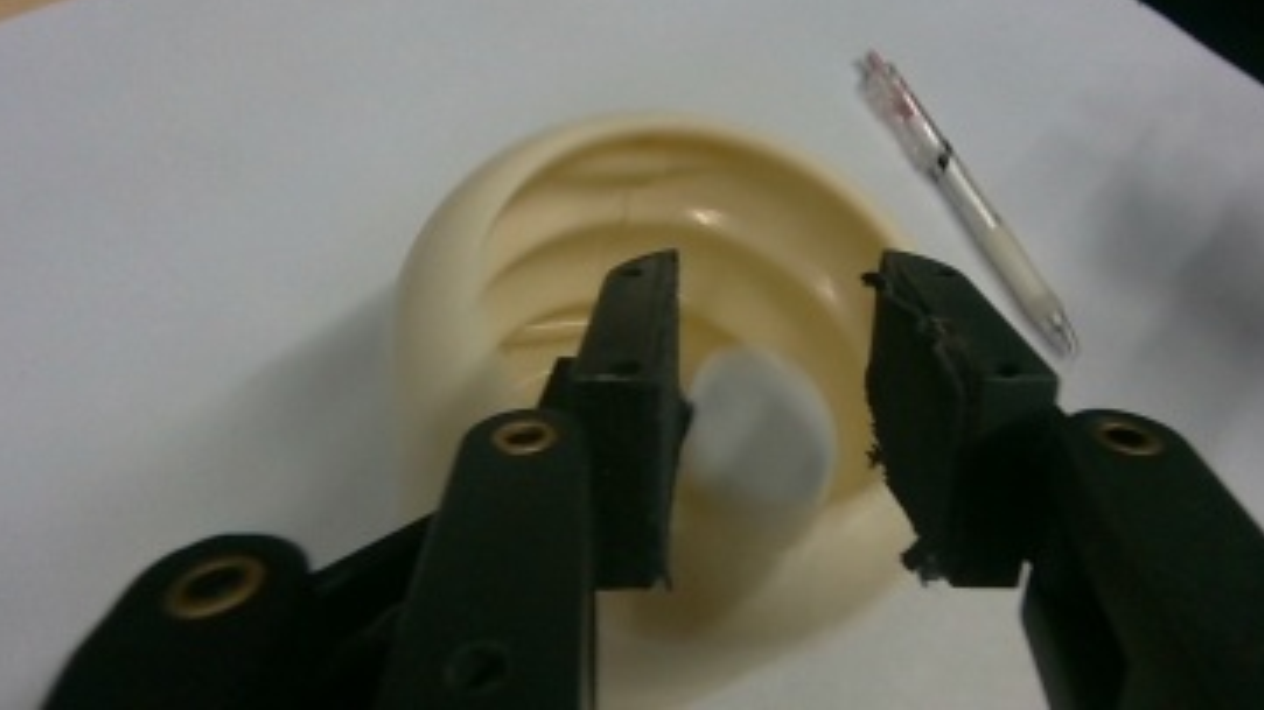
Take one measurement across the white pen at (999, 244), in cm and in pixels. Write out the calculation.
Real span ≈ 14.1 cm
Opposite edges: (866, 65), (1076, 349)
Span in the image = √((1076 − 866)² + (349 − 65)²) = 353 px
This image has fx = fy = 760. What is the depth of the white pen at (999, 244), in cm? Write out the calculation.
Distance = focal length × real span ÷ span in the image = 760 × 14.1 ÷ 353 = 30.4 cm
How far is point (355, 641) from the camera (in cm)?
6.3
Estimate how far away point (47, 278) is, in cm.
19.7
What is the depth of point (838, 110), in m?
0.31
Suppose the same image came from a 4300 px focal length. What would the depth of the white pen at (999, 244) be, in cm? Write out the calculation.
Distance = focal length × real span ÷ span in the image = 4300 × 14.1 ÷ 353 = 171.8 cm
